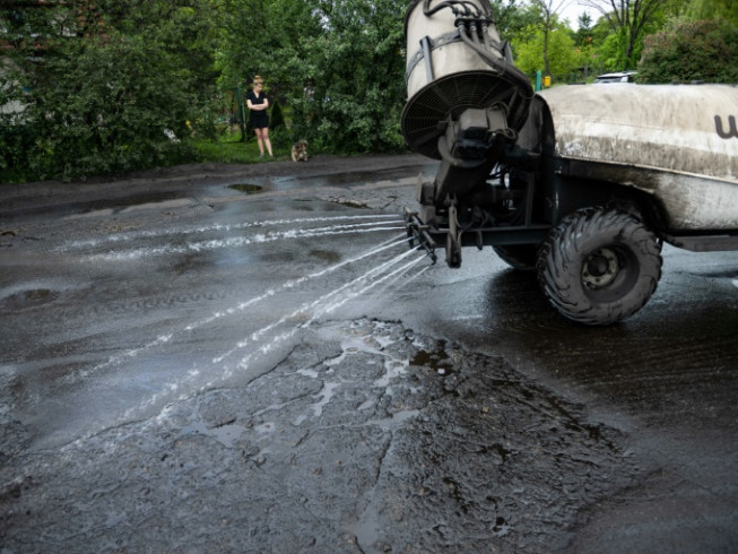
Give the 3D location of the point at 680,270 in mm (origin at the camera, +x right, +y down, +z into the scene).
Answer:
(3394, -68, 6566)

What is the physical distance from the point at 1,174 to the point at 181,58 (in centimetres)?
504

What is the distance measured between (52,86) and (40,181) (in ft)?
6.76

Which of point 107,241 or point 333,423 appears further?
point 107,241

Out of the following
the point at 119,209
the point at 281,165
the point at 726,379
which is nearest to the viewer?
the point at 726,379

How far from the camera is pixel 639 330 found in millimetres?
5101

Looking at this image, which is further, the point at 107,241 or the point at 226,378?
the point at 107,241

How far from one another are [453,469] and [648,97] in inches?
135

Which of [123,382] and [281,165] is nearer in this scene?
[123,382]

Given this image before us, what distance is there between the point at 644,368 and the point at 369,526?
2599 mm

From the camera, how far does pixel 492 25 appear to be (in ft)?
16.8

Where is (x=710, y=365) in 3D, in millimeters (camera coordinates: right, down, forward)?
(2539, 661, 4494)

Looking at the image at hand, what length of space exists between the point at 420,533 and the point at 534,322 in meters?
2.78

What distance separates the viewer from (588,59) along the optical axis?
43.4m

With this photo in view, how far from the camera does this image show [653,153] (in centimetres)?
478

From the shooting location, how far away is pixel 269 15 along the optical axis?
15091 mm

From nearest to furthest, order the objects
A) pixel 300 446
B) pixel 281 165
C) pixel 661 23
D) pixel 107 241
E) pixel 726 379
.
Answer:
pixel 300 446 < pixel 726 379 < pixel 107 241 < pixel 281 165 < pixel 661 23

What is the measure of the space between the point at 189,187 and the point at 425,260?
6.84m

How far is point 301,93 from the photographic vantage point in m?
14.8

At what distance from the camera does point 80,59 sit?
12.1 m

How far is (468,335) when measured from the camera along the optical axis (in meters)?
5.10

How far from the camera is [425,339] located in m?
5.03

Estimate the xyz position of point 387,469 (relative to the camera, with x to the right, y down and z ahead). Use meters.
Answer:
(0.10, 1.11, 3.43)
